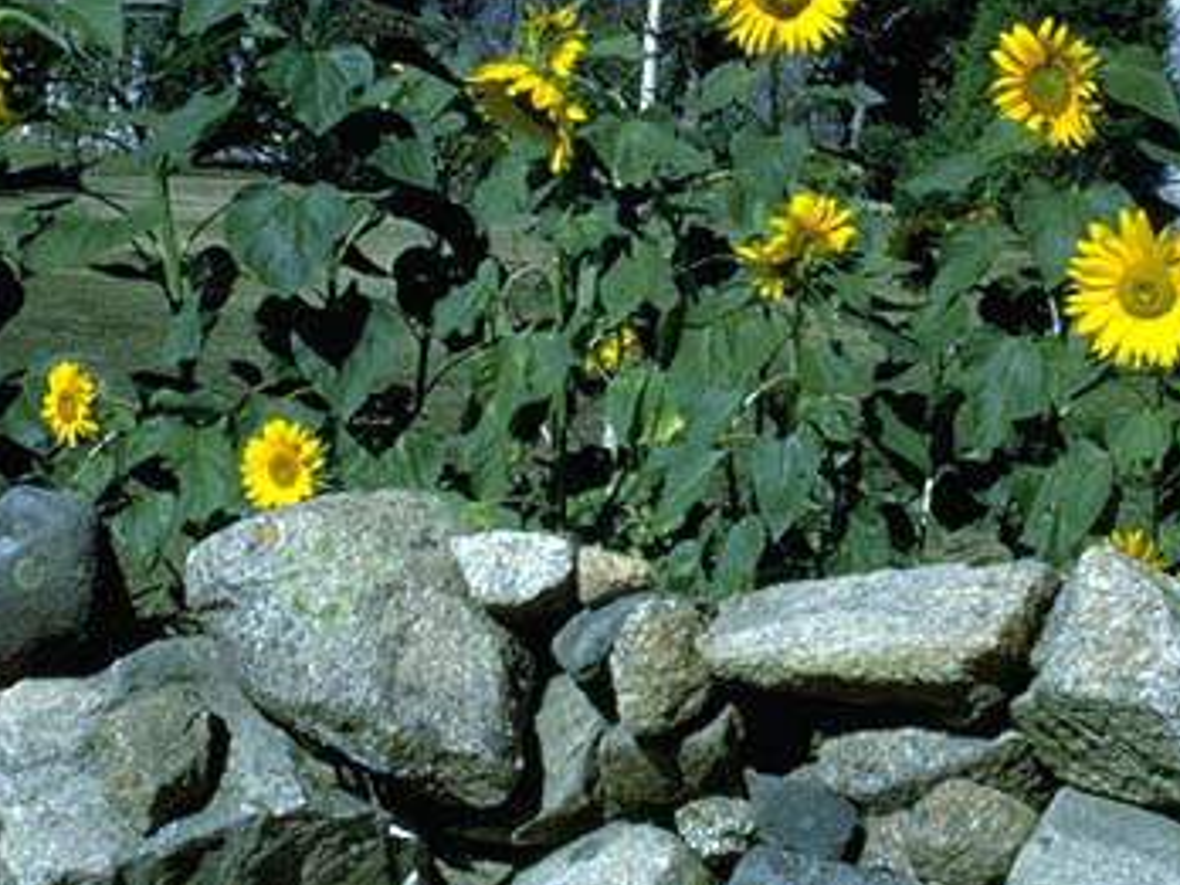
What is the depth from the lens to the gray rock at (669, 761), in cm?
175.3
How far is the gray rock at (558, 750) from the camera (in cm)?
177.5
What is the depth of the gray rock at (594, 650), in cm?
171.7
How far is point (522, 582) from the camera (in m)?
1.727
